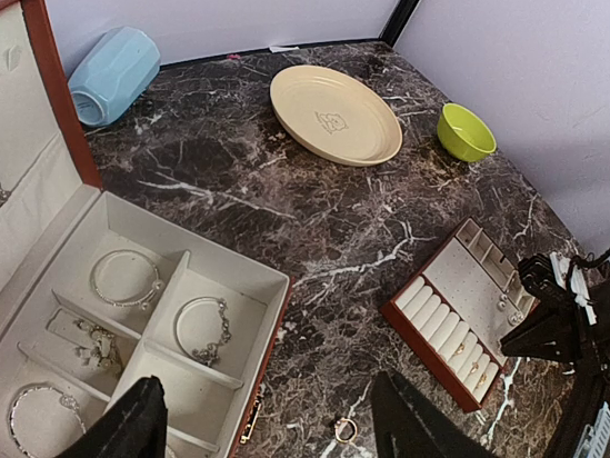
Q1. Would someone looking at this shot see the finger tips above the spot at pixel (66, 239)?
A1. No.

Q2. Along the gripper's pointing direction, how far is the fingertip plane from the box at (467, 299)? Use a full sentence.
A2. Along where the gripper points, the separation between its tips and the box at (467, 299) is 23.2cm.

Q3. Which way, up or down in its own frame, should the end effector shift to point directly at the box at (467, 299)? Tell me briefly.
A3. It's down in the gripper's frame.

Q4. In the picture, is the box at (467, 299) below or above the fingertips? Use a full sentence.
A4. In the picture, the box at (467, 299) is above the fingertips.

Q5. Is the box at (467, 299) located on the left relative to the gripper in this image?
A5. No

